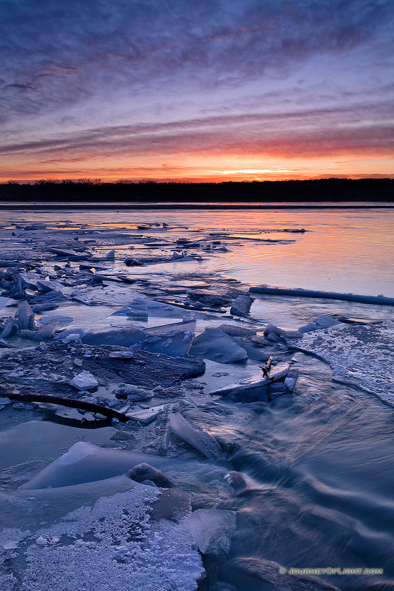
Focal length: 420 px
the driftwood @ <68, 404> camera distance (centimetres): 244
the white ice fragment @ <217, 347> compared to the ice chunk @ <98, 466>, nearer: ice chunk
the spot at pixel <3, 436> camera depth (centimetres): 215
the spot at pixel <108, 467> camera distance (centimetres): 191
